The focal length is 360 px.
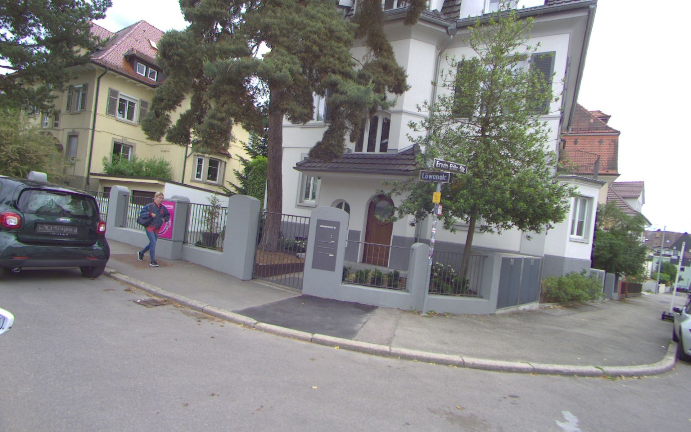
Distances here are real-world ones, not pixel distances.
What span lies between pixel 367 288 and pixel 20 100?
22133 mm

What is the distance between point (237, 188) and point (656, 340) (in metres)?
24.1

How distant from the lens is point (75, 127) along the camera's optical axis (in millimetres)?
24064

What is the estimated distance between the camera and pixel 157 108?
9.67 m

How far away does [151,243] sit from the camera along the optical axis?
7.90 meters

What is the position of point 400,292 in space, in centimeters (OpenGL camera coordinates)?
(109, -132, -732)

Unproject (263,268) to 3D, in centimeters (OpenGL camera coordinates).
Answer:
(-191, -95, -816)

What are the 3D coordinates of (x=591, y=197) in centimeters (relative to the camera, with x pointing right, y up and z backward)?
(1039, 113, -1510)

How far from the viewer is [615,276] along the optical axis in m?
20.1

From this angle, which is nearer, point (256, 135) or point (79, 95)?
point (256, 135)

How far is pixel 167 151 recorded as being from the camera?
25.8 meters

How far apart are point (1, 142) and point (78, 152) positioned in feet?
23.0

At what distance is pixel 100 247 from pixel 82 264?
403mm

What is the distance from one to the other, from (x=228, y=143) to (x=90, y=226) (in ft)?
9.10

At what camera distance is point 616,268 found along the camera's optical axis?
20019 millimetres

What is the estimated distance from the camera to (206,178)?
85.7 ft

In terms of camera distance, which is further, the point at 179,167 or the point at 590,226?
the point at 179,167

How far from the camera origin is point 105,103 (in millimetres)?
23711

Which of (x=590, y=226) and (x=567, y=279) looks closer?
(x=567, y=279)

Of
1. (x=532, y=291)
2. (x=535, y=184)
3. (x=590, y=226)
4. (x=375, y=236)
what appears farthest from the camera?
(x=590, y=226)

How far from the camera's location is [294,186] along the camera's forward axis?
48.8 ft

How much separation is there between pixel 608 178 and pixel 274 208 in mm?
26014

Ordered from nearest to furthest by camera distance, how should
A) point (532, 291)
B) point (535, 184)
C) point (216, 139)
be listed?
point (216, 139), point (535, 184), point (532, 291)
